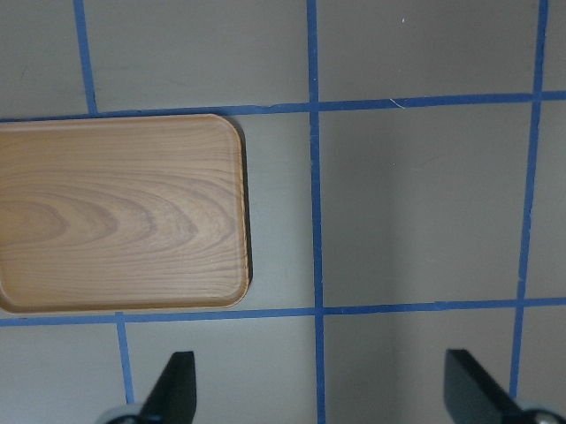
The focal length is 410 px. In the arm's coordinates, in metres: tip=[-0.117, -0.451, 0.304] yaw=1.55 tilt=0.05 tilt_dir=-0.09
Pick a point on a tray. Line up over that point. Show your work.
Tray: pixel (122, 209)
Spot straight below the gripper: (298, 219)
Offset right in the picture ≈ -0.202 m
Offset up in the picture ≈ 0.015 m
Picture right, in the arm's axes = (cos(yaw), sin(yaw)) = (cos(1.55), sin(1.55)) = (0.021, 1.000)
Picture up, in the arm's axes = (-sin(yaw), cos(yaw)) = (-1.000, 0.021)
Move = offset right × picture right + offset up × picture up = -0.202 × (0.021, 1.000) + 0.015 × (-1.000, 0.021) = (-0.019, -0.202) m
New position = tip + move = (-0.117, -0.451) + (-0.019, -0.202) = (-0.136, -0.653) m
Length of the move = √((-0.019)² + (-0.202)²) = 0.203 m
Already lined up (within 0.02 m)? 0.203 ≥ 0.02, so no
